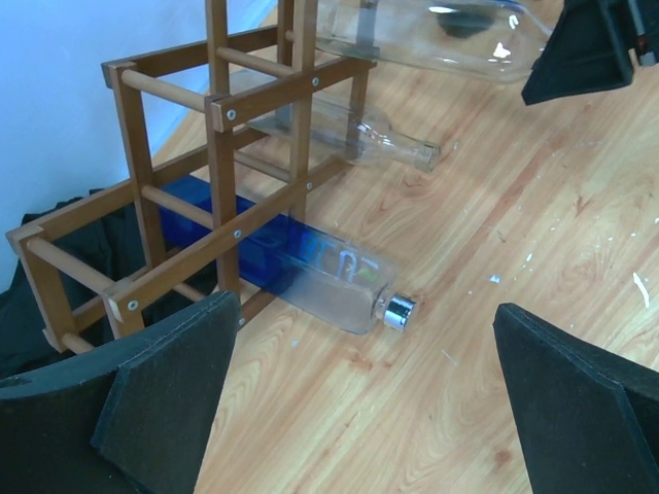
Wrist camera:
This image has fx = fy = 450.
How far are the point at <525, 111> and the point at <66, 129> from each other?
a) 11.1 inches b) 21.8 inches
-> b
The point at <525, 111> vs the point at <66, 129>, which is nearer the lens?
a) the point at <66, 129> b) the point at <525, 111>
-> b
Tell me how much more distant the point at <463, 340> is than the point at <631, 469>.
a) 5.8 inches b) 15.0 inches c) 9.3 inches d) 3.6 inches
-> b
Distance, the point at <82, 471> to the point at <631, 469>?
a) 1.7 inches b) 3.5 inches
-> b
